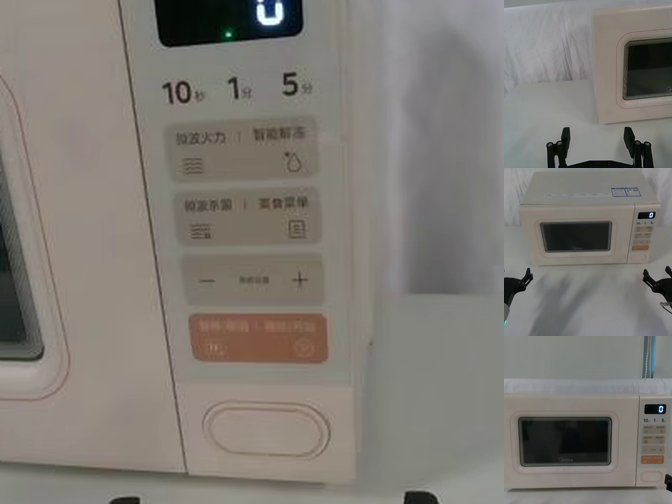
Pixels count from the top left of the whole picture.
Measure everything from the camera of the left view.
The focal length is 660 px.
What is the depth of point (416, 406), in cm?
37.9
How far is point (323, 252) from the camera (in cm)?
25.7
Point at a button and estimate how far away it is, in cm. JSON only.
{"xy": [269, 429], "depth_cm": 29.5}
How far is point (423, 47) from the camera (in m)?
0.531
